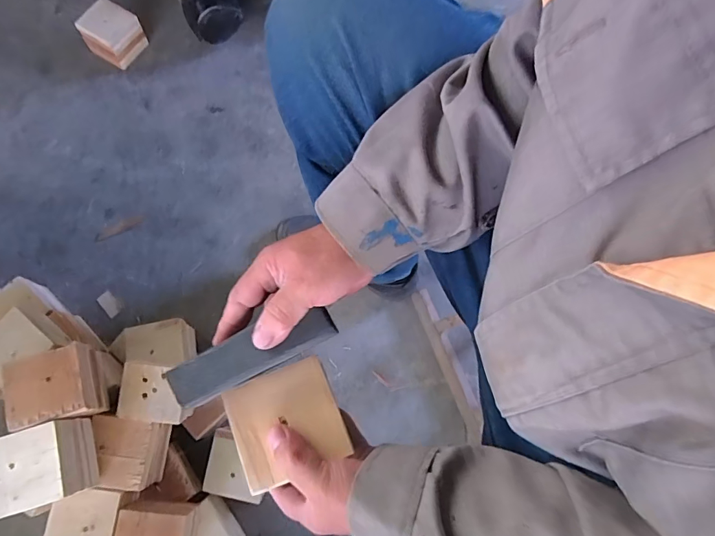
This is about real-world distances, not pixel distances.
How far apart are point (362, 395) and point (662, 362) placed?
59.0cm

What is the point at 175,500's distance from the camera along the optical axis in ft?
2.039

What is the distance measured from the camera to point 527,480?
12.70 inches

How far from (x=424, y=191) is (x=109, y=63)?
86.8 centimetres

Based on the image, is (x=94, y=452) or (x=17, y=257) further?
(x=17, y=257)

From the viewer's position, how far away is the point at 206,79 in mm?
911

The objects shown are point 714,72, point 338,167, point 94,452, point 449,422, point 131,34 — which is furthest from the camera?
point 131,34

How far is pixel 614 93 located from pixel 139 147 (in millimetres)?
874

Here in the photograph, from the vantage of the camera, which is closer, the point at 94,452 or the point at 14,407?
the point at 14,407

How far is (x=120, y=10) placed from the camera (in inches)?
34.10

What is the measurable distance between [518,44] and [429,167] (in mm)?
97

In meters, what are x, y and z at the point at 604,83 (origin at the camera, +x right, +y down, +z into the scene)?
(0.107, -0.080, 0.202)

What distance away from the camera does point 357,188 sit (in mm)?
356

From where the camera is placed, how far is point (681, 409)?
0.196 meters

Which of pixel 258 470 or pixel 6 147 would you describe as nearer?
pixel 258 470

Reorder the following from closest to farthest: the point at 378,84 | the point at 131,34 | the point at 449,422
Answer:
the point at 378,84
the point at 449,422
the point at 131,34

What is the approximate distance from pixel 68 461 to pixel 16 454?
0.204ft

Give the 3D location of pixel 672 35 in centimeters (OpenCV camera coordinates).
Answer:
(12.3, -9.1, 18.3)

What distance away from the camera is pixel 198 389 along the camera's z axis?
344 millimetres

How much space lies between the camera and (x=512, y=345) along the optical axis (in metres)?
0.258

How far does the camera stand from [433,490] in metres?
0.316

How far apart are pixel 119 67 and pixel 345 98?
0.740 meters

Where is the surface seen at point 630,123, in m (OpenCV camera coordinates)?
(0.121, -0.064, 0.205)
